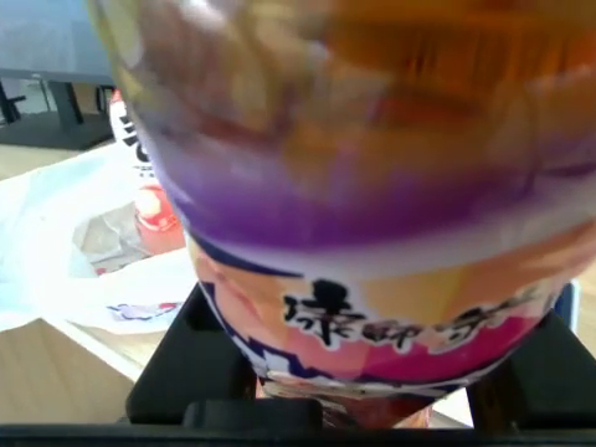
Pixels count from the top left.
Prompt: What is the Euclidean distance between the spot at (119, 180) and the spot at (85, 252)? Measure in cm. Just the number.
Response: 9.3

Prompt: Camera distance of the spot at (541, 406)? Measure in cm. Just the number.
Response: 6.4

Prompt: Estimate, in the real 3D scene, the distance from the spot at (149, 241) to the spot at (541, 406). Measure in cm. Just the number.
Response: 40.0

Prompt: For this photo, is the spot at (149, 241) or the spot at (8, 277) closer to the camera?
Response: spot at (8, 277)

